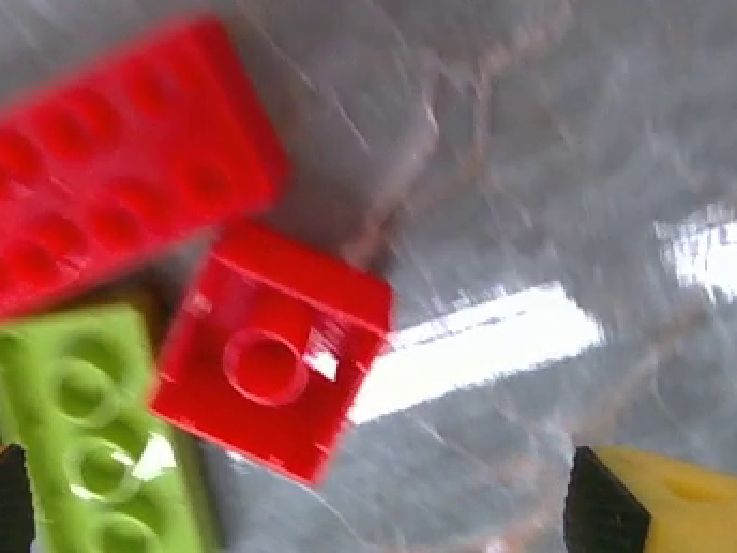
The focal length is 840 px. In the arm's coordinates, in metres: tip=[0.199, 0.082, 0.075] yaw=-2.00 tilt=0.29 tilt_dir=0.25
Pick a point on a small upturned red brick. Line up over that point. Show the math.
Small upturned red brick: pixel (271, 352)
Where the gripper would land: (344, 332)
Error right in the image ≈ -0.013 m
Error up in the image ≈ -0.005 m
Image right, in the arm's axes = (cos(yaw), sin(yaw)) = (cos(-2.00), sin(-2.00)) = (-0.416, -0.909)
Image up, in the arm's axes = (-sin(yaw), cos(yaw)) = (0.909, -0.416)
Move = error right × image right + error up × image up = -0.013 × (-0.416, -0.909) + (-0.005) × (0.909, -0.416) = (0.001, 0.014) m
Goal = tip + move = (0.199, 0.082) + (0.001, 0.014) = (0.200, 0.096) m
Length of the move = √(0.001² + 0.014²) = 0.014 m
Lined up already (within 0.02 m)? 0.014 < 0.02, so yes
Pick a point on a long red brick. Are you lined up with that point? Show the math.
Long red brick: pixel (78, 176)
Where the gripper would land: (344, 332)
Error right in the image ≈ -0.044 m
Error up in the image ≈ 0.024 m
Image right, in the arm's axes = (cos(yaw), sin(yaw)) = (cos(-2.00), sin(-2.00)) = (-0.416, -0.909)
Image up, in the arm's axes = (-sin(yaw), cos(yaw)) = (0.909, -0.416)
Move = error right × image right + error up × image up = -0.044 × (-0.416, -0.909) + 0.024 × (0.909, -0.416) = (0.040, 0.030) m
Goal = tip + move = (0.199, 0.082) + (0.040, 0.030) = (0.239, 0.112) m
Length of the move = √(0.040² + 0.030²) = 0.050 m
Lined up (within 0.02 m)? 0.050 ≥ 0.02, so no
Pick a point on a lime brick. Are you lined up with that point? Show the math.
Lime brick: pixel (99, 461)
Where the gripper would land: (344, 332)
Error right in the image ≈ -0.047 m
Error up in the image ≈ -0.034 m
Image right, in the arm's axes = (cos(yaw), sin(yaw)) = (cos(-2.00), sin(-2.00)) = (-0.416, -0.909)
Image up, in the arm's axes = (-sin(yaw), cos(yaw)) = (0.909, -0.416)
Move = error right × image right + error up × image up = -0.047 × (-0.416, -0.909) + (-0.034) × (0.909, -0.416) = (-0.011, 0.057) m
Goal = tip + move = (0.199, 0.082) + (-0.011, 0.057) = (0.188, 0.139) m
Length of the move = √((-0.011)² + 0.057²) = 0.058 m
Lined up (within 0.02 m)? 0.058 ≥ 0.02, so no
